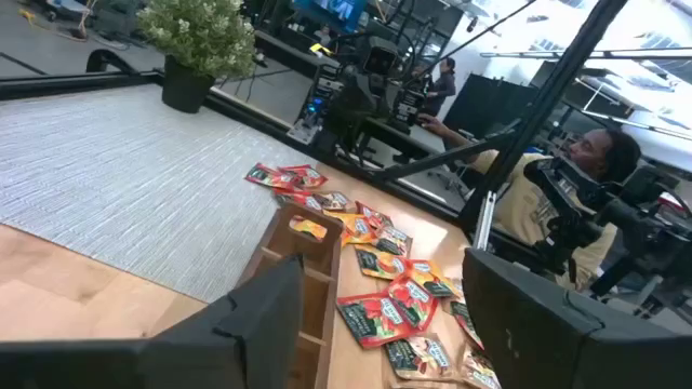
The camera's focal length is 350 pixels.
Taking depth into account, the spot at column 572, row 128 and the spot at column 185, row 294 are five hundred twenty-four centimetres apart.
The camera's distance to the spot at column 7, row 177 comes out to thirty-one centimetres.
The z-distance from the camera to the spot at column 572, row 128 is four hundred forty-six centimetres.
